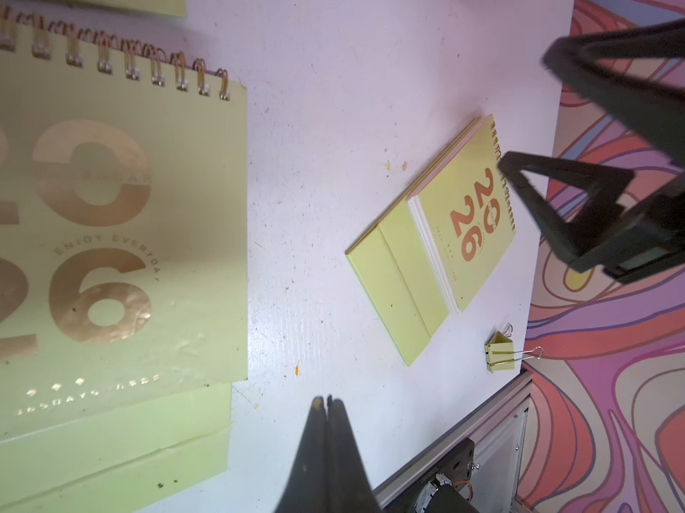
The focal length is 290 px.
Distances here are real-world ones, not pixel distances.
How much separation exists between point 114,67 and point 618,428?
2.319 ft

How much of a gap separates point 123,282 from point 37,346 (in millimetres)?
33

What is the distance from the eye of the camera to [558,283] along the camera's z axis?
50.8 cm

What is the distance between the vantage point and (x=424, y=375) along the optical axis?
13.30 inches

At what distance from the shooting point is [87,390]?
0.108 metres

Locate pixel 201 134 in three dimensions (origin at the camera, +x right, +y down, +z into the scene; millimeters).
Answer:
(-61, -49, 118)

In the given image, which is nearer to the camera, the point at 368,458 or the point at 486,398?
the point at 368,458

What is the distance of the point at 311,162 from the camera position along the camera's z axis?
0.654 ft

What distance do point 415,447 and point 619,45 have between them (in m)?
0.376

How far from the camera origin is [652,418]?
446mm

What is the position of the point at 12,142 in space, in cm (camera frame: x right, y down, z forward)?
(-10.7, -3.5, 8.5)

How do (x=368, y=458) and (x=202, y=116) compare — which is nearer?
(x=202, y=116)

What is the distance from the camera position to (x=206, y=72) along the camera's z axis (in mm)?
120

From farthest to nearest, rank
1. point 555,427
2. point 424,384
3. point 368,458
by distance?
point 555,427
point 424,384
point 368,458

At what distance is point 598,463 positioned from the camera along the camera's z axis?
50.5cm

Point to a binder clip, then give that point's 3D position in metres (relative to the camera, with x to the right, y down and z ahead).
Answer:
(499, 353), at (0.215, 0.126, 0.416)

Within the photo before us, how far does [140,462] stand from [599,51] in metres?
0.294

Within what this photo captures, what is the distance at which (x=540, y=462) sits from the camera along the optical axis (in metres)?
0.576
